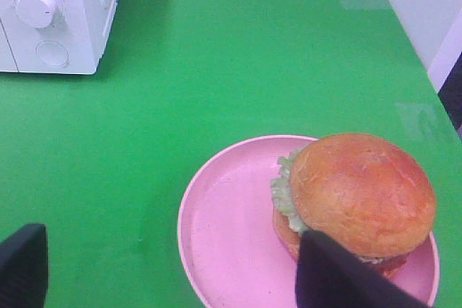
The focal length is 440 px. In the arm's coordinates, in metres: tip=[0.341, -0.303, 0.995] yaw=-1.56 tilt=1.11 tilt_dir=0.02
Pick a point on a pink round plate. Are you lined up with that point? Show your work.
Pink round plate: at (235, 253)
Where the gripper would land if lowered vertically: below the picture
Gap right in the picture ≈ 0.050 m
Gap up in the picture ≈ 0.124 m
Picture right, in the arm's axes = (cos(yaw), sin(yaw)) = (cos(-1.56), sin(-1.56)) = (0.011, -1.000)
Picture up, in the arm's axes = (-sin(yaw), cos(yaw)) = (1.000, 0.011)
Move = gap right · picture right + gap up · picture up = 0.050 · (0.011, -1.000) + 0.124 · (1.000, 0.011) = (0.125, -0.049) m
New position = tip + move = (0.341, -0.303) + (0.125, -0.049) = (0.466, -0.352) m
Length of the move = √(0.125² + (-0.049)²) = 0.134 m
Lined up (within 0.02 m)? 0.134 ≥ 0.02, so no
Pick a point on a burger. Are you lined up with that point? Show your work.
Burger: at (360, 194)
Where the gripper would land if lowered vertically: below the picture
Gap right in the picture ≈ 0.124 m
Gap up in the picture ≈ 0.117 m
Picture right, in the arm's axes = (cos(yaw), sin(yaw)) = (cos(-1.56), sin(-1.56)) = (0.011, -1.000)
Picture up, in the arm's axes = (-sin(yaw), cos(yaw)) = (1.000, 0.011)
Move = gap right · picture right + gap up · picture up = 0.124 · (0.011, -1.000) + 0.117 · (1.000, 0.011) = (0.118, -0.123) m
New position = tip + move = (0.341, -0.303) + (0.118, -0.123) = (0.459, -0.426) m
Length of the move = √(0.118² + (-0.123)²) = 0.170 m
Lined up (within 0.02 m)? 0.170 ≥ 0.02, so no
